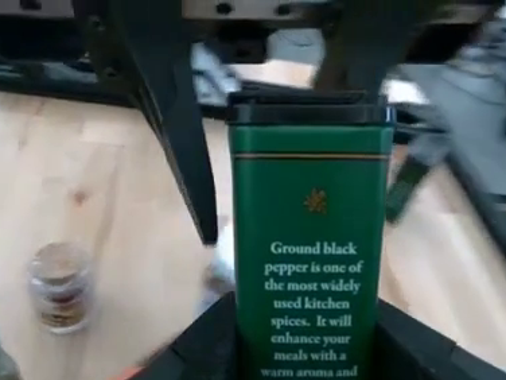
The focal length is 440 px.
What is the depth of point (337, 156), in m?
0.075
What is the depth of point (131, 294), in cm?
34.0
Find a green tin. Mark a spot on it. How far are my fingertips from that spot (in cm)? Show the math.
Where the fingertips would meet: at (297, 313), depth ≈ 10.9 cm
Green tin: at (308, 143), depth ≈ 7.5 cm
Forward = object depth - fingertip depth = 7.5 - 10.9 = -3.4 cm
Right of the fingertips ≈ -0.1 cm
Down from the fingertips ≈ -3.5 cm
Total distance = √(forward² + right² + down²) = √((-3.4)² + (-0.1)² + (-3.5)²) = 4.9 cm
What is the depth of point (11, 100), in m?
0.468
